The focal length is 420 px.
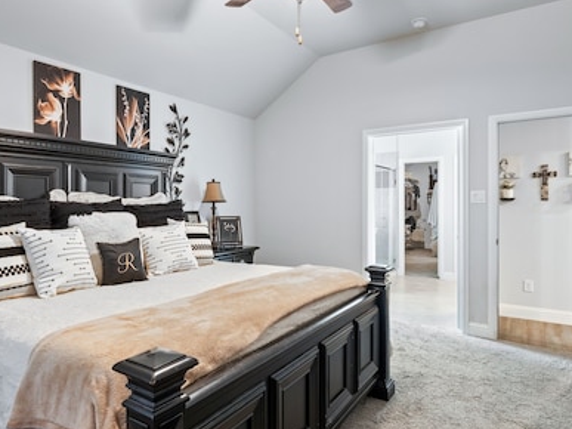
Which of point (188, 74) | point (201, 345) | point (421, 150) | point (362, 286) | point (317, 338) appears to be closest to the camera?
point (201, 345)

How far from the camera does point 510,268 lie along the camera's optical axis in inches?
183

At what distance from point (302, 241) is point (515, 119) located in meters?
2.46

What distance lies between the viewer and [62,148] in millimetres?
3019

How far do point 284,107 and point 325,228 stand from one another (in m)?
1.55

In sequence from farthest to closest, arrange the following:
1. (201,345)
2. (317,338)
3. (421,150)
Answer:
1. (421,150)
2. (317,338)
3. (201,345)

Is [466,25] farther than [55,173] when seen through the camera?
Yes

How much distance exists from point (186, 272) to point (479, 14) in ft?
11.1

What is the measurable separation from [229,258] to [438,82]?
8.66 feet

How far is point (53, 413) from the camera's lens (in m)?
1.16

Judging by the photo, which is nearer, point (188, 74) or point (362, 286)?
point (362, 286)

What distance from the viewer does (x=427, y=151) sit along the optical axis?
7.19m

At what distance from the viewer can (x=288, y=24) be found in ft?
13.2

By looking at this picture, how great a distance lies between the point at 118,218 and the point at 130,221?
3.2 inches

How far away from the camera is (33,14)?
9.02 ft

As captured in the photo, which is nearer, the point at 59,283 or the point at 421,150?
the point at 59,283

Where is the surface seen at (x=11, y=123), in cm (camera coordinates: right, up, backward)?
(-190, 62, -285)

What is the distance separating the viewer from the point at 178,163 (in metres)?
4.28

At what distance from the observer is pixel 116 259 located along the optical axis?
2.37 metres

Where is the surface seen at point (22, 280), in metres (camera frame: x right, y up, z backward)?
(-1.29, -0.32, -1.99)

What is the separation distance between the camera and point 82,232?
8.12 ft

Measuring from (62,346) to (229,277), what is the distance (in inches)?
53.2

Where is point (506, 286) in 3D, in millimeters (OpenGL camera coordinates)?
(2386, -790, -4670)
